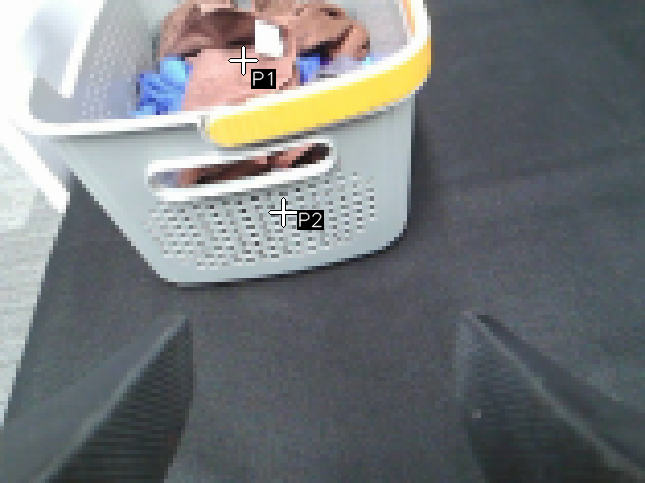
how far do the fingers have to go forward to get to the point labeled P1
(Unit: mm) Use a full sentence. The approach depth from the fingertips to the point labeled P1 is about 394 millimeters.
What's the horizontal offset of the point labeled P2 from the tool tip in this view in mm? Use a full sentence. The left/right displacement of the point labeled P2 relative to the tool tip is 24 millimeters to the left.
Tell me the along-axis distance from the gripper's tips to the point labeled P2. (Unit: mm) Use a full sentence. To be level with the point labeled P2, the gripper must still advance 241 millimeters.
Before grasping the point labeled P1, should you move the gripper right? No.
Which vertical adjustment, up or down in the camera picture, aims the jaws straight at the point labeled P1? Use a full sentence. To aim directly at the point labeled P1, the end effector must shift, in its own camera frame, up.
